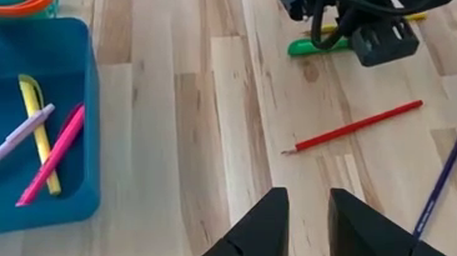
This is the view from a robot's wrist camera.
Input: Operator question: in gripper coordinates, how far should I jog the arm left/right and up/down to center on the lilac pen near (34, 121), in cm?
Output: Aligning the claw with the lilac pen near (34, 121) in gripper coordinates takes 23.9 cm to the left and 5.9 cm down.
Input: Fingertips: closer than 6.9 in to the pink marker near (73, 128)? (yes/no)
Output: No
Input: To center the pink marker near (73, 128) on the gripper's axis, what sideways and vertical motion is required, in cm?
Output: Go 20.9 cm to the left and 6.8 cm down.
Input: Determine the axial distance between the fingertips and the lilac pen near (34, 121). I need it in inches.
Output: Estimated 10.3 in.
